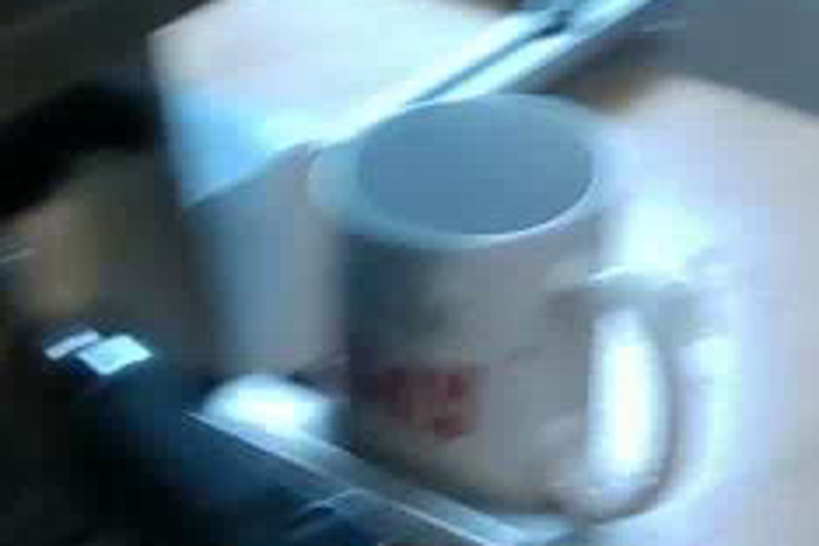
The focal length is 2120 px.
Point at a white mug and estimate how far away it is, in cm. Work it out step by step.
Position in the image: (470, 204)
Opposite edges: (349, 337), (688, 285)
Size in the image = sqrt((688 - 349)^2 + (337 - 285)^2) = 343 px
Real size: about 9.3 cm
Depth = focal length * real size / size in the image = 2120 * 9.3 / 343 = 57.5 cm
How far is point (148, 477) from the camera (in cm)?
37.8
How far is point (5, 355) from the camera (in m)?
0.403
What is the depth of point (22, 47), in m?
0.319
